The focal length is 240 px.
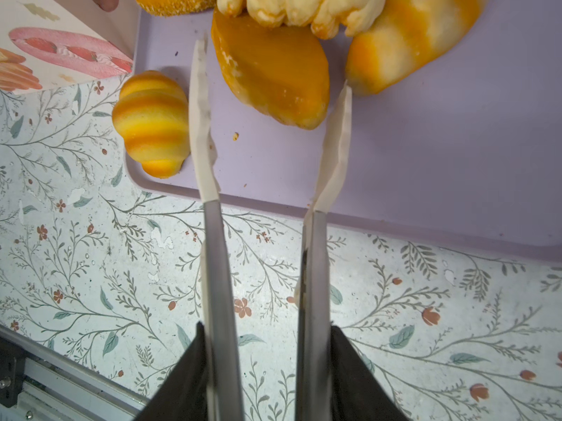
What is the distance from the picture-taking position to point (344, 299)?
0.198m

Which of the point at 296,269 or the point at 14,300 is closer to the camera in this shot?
the point at 296,269

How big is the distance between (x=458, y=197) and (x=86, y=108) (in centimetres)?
37.8

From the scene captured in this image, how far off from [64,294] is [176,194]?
0.679 ft

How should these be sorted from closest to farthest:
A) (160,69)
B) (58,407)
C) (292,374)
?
(292,374) < (160,69) < (58,407)

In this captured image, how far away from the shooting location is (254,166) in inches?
8.30

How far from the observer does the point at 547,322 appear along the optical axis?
167 mm

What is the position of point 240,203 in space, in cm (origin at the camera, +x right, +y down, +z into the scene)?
(-3.8, -0.6, 21.3)

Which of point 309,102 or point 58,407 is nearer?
point 309,102

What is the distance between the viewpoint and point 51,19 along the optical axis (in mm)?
188

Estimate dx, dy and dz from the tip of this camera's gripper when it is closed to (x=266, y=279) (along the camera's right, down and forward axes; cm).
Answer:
(-0.8, 1.0, 11.9)

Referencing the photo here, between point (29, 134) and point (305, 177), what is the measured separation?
1.183ft

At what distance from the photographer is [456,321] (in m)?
0.180

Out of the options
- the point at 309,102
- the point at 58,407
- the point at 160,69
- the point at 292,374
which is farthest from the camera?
the point at 58,407

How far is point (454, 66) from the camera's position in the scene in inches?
6.79

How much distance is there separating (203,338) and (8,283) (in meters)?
0.405

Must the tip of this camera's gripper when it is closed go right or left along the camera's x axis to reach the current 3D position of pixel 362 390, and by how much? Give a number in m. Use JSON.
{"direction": "right", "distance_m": 0.027}

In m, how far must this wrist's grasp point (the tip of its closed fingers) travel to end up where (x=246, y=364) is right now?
0.155

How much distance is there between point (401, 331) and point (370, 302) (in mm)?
29

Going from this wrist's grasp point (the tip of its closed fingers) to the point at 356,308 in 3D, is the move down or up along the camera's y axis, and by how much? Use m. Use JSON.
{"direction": "down", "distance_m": 0.026}

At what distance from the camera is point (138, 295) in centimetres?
25.0

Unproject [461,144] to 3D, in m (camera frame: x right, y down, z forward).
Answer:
(0.129, -0.045, 0.173)

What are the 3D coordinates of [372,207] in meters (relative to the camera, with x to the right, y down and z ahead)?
(0.071, -0.003, 0.188)

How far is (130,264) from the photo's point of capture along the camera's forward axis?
0.251m

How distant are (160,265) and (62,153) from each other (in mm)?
186

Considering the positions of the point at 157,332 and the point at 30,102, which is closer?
the point at 157,332

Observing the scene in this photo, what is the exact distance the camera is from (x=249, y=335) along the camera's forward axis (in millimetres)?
220
